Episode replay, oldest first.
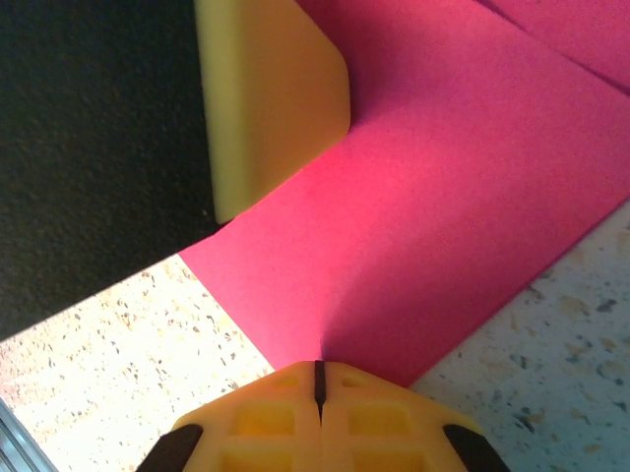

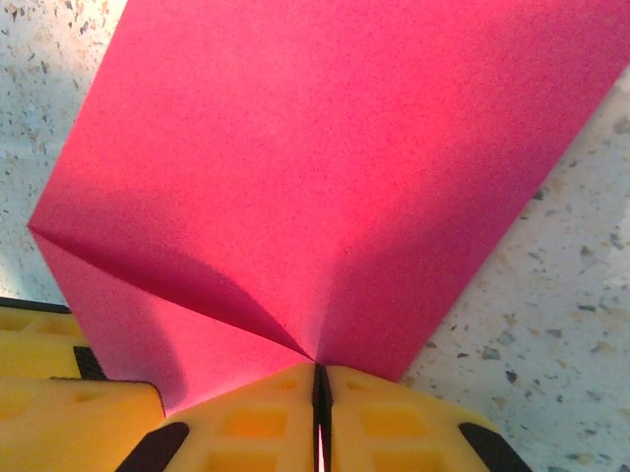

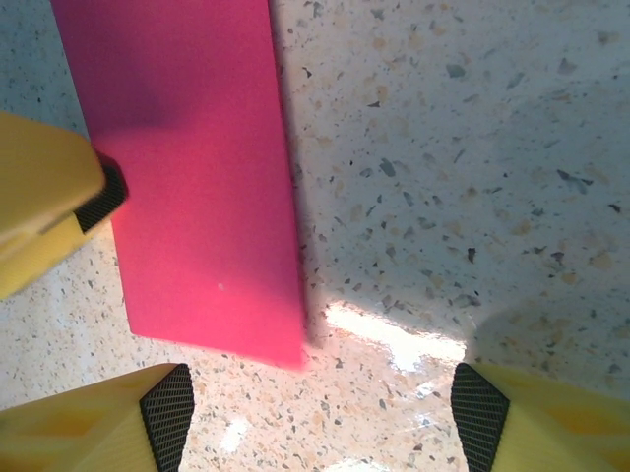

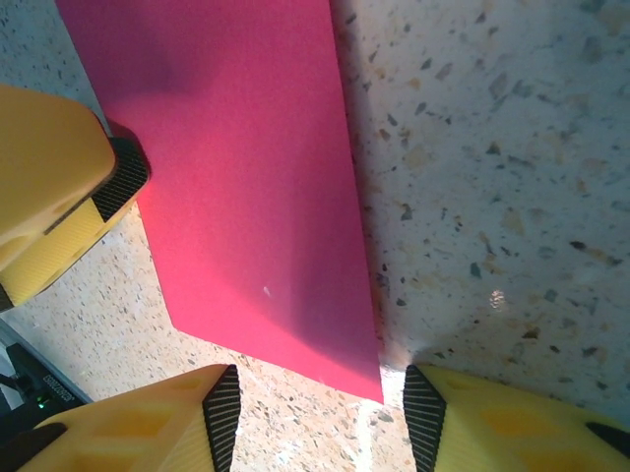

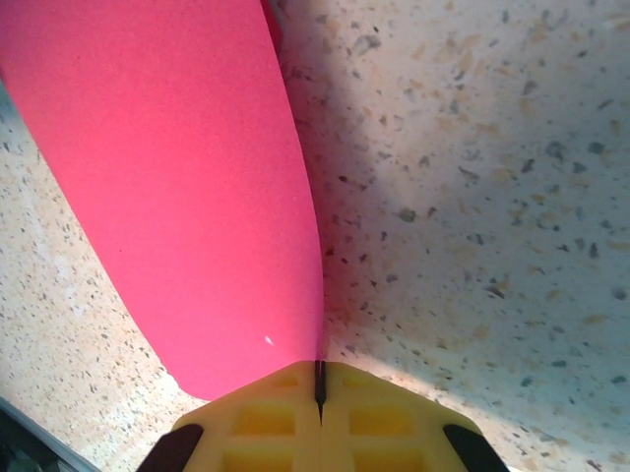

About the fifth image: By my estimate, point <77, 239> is 16.0 cm from the camera.
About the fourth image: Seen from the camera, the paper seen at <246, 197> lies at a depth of 10.4 cm.
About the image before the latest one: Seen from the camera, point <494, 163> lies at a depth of 6.5 cm.
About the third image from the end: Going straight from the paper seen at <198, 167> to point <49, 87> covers 9.4 cm.
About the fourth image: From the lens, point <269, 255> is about 10.7 cm away.
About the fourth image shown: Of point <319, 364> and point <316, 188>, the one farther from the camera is point <319, 364>.
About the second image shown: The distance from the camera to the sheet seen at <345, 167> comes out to 8.0 cm.
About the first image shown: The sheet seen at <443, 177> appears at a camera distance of 7.1 cm.
